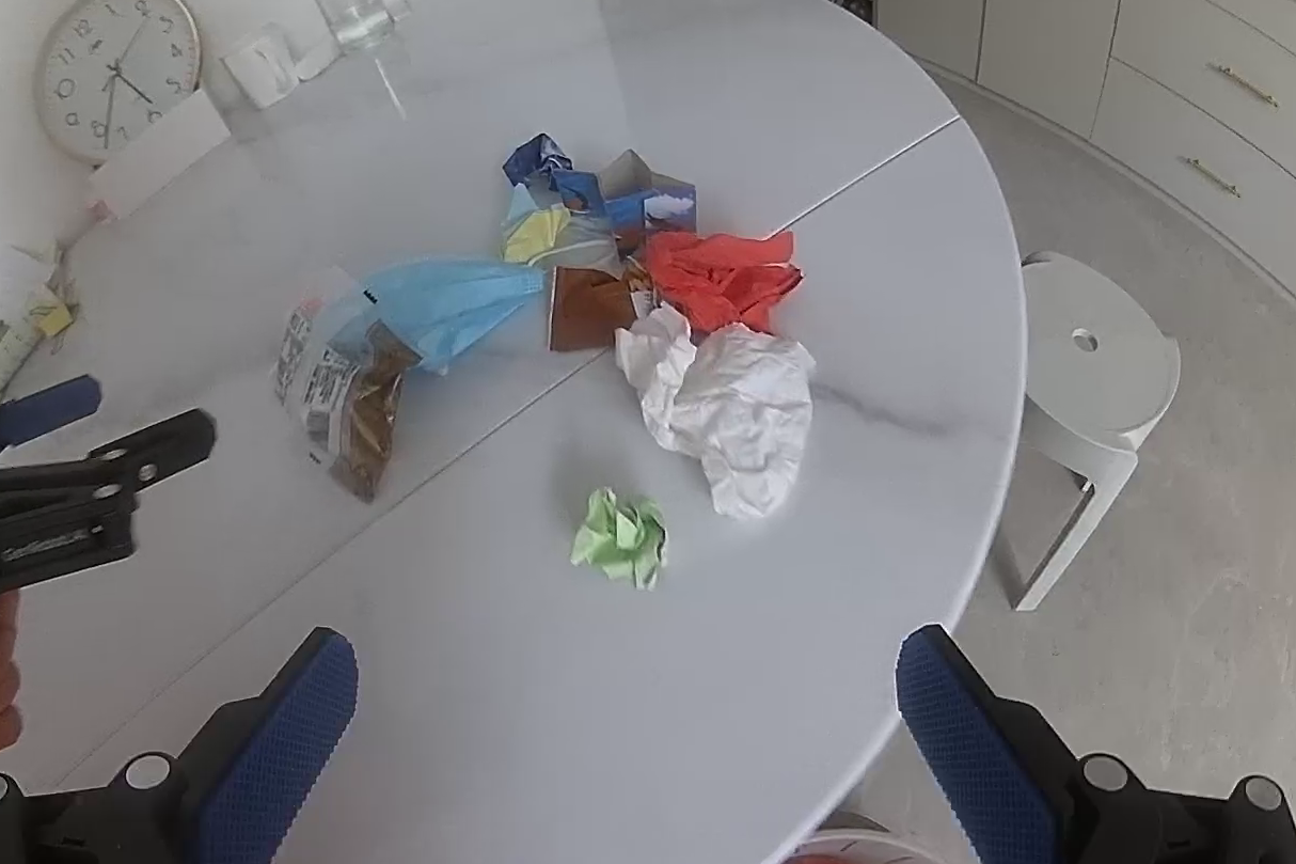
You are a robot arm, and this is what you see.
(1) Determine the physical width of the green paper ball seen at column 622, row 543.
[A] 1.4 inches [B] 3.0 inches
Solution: [A]
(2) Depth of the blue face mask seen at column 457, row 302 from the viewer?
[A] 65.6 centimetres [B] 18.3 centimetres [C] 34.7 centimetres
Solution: [C]
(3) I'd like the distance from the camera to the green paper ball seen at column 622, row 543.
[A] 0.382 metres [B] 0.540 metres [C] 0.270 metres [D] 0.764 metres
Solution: [C]
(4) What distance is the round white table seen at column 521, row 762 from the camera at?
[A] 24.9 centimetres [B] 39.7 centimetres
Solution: [A]
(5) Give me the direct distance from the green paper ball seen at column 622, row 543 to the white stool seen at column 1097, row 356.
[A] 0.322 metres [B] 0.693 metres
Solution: [B]
